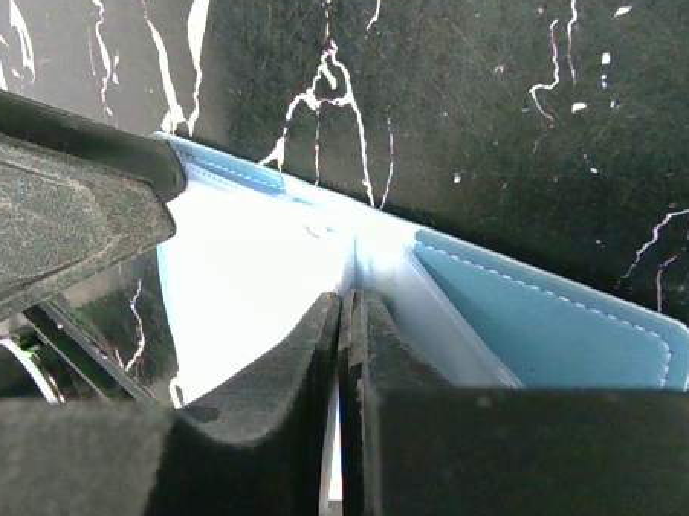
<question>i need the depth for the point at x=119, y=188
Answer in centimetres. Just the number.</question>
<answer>11.9</answer>
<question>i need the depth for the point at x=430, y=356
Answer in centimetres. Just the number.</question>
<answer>12.9</answer>
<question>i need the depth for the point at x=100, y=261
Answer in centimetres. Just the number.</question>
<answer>12.1</answer>
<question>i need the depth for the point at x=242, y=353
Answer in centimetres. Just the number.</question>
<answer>19.2</answer>
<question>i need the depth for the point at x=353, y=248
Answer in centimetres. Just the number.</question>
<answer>14.1</answer>
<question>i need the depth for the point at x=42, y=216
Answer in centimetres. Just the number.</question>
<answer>11.6</answer>
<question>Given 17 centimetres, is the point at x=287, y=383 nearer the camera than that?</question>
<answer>yes</answer>
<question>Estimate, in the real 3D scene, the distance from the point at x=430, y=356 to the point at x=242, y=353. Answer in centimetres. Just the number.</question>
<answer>8.2</answer>
